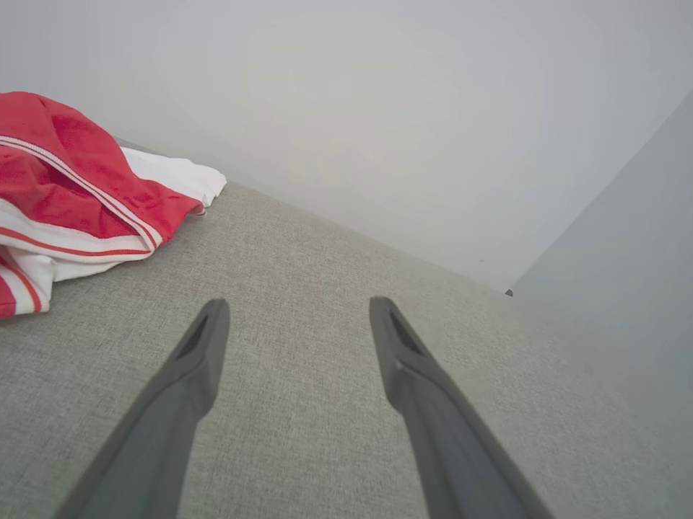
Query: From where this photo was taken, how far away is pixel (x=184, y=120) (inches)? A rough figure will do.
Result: 22 in
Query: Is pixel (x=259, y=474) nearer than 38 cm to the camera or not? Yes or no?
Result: Yes
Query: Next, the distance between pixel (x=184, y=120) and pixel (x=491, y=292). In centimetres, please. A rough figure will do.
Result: 53 cm
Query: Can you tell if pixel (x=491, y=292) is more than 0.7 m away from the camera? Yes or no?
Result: No
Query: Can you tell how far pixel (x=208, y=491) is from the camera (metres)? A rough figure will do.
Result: 0.16 m
